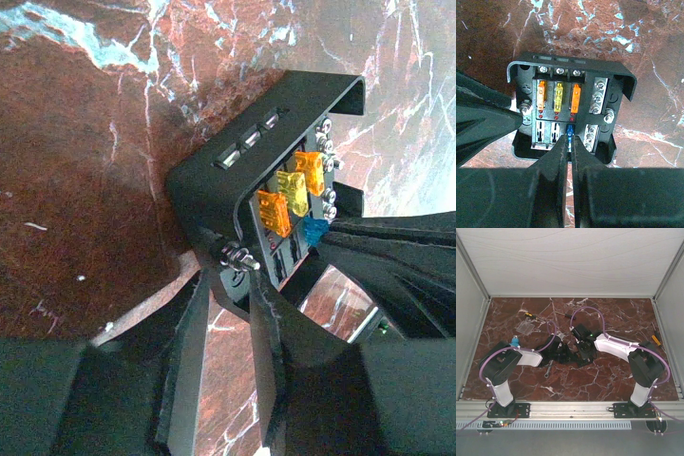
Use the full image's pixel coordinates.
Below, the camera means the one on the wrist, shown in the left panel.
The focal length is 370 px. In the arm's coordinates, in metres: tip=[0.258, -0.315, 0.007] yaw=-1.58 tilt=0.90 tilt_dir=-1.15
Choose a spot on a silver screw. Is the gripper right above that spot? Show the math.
Silver screw: at (231, 253)
Going straight down, the gripper lands at: (214, 273)
Offset right in the picture: about 0.005 m
Offset up in the picture: about 0.009 m
Picture right, in the arm's axes = (cos(yaw), sin(yaw)) = (cos(-1.58), sin(-1.58)) = (-0.009, -1.000)
Picture up, in the arm's axes = (-sin(yaw), cos(yaw)) = (1.000, -0.009)
Move = offset right * picture right + offset up * picture up = 0.005 * (-0.009, -1.000) + 0.009 * (1.000, -0.009) = (0.009, -0.005) m
Target = tip + move = (0.258, -0.315) + (0.009, -0.005) = (0.267, -0.320) m
Length of the move = sqrt(0.009^2 + (-0.005)^2) = 0.010 m
Lined up (within 0.02 m)? 0.010 < 0.02, so yes
